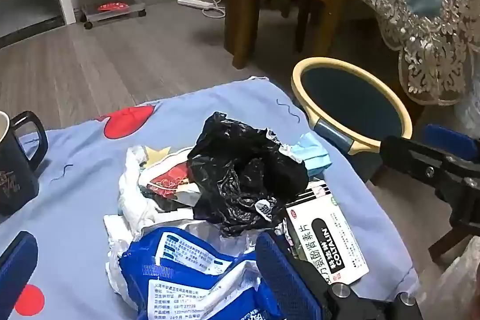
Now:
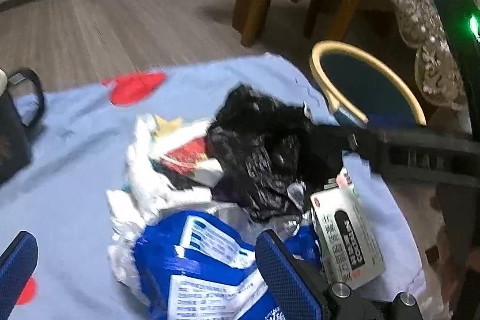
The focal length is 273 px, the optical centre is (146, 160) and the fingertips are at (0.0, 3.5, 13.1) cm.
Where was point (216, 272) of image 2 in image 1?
[187, 277]
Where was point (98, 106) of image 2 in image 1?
[94, 140]
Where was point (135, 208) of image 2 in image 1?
[128, 229]
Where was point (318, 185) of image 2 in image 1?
[286, 199]
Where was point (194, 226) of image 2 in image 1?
[168, 240]
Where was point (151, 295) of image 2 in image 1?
[137, 300]
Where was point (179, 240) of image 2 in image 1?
[156, 252]
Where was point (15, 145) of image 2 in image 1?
[21, 179]
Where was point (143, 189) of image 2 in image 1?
[132, 212]
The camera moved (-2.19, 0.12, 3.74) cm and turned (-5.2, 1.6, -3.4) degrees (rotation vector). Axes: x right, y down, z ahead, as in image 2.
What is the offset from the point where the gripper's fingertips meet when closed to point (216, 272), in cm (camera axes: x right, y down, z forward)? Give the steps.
In image 1: (187, 277)
Lens distortion: large, but it mostly cancels out here
With the camera's turn undone = (187, 277) rotated by (5.2, -1.6, 3.4) degrees = (172, 250)
Disparity in x = 172 - 216 = -44 px
Pixels from centre = 172 - 146 = 26 px
Depth = (focal length · move right - pixels from centre · move ahead) / disparity = (273 · (-2.19) - 26 · 3.74) / (-44) = (-597.87 - 97.24) / (-44) = -695.11 / (-44) = 15.8 cm
Right of the camera ≈ 4.4 cm
Down from the camera ≈ 7.1 cm
Offset = (right, down, depth) - fingertips = (4.4, 7.1, 15.8) - (0.0, 3.5, 13.1) = (4.4, 3.6, 2.7) cm
Would the fingertips close on that exact spot? no
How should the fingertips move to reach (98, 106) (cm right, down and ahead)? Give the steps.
In image 1: (94, 140)
Lens distortion: small
With the camera's turn undone = (94, 140) rotated by (5.2, -1.6, 3.4) degrees = (87, 111)
Disparity in x = 87 - 98 = -11 px
Pixels from centre = 87 - 146 = -59 px
Depth = (focal length · move right - pixels from centre · move ahead) / disparity = (273 · (-2.19) - (-59) · 3.74) / (-11) = (-597.87 - (-220.66)) / (-11) = -377.21 / (-11) = 34.3 cm
Right of the camera ≈ -6.2 cm
Down from the camera ≈ -7.0 cm
Offset = (right, down, depth) - fingertips = (-6.2, -7.0, 34.3) - (0.0, 3.5, 13.1) = (-6.2, -10.5, 21.2) cm
Would the fingertips close on that exact spot? no
